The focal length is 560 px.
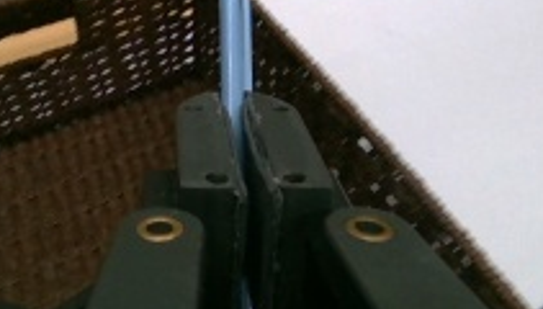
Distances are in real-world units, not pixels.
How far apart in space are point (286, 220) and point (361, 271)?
0.65 inches

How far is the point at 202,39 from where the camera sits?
0.41m

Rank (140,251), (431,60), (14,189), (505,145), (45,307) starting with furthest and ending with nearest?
(431,60) > (505,145) > (14,189) > (45,307) > (140,251)

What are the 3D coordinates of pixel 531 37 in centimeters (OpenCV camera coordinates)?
(22.0, -10.2, 51.7)

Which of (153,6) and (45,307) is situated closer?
(45,307)

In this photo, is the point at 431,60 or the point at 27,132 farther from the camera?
the point at 431,60

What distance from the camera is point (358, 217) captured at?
0.08m

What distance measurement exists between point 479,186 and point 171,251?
379 mm

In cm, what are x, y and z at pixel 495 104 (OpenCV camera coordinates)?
(17.0, -4.0, 46.5)

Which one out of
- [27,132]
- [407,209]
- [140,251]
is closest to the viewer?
[140,251]

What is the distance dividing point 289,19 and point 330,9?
41 mm

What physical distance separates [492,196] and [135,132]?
0.823ft

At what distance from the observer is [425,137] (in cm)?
43.8

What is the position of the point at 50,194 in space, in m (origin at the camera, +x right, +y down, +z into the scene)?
(-0.149, 0.028, 0.361)

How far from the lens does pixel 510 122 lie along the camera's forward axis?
1.492 feet

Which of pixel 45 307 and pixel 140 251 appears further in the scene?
pixel 45 307

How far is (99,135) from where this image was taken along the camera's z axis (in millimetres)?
393

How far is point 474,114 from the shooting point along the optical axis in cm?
45.6

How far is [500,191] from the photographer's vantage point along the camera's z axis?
416mm

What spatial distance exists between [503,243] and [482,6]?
0.24 metres

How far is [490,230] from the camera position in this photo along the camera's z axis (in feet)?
1.30

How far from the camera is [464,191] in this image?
1.353 feet

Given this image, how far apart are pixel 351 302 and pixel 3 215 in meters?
0.33
